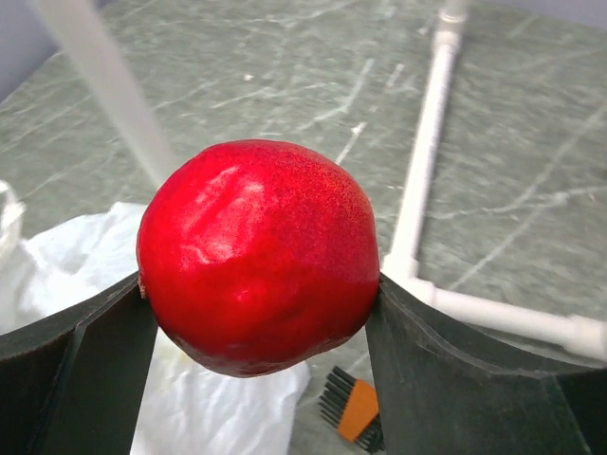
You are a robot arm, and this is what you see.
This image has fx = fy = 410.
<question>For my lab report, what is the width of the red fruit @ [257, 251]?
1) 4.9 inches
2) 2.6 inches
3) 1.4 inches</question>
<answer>2)</answer>
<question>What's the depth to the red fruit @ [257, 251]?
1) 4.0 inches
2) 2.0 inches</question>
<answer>1)</answer>
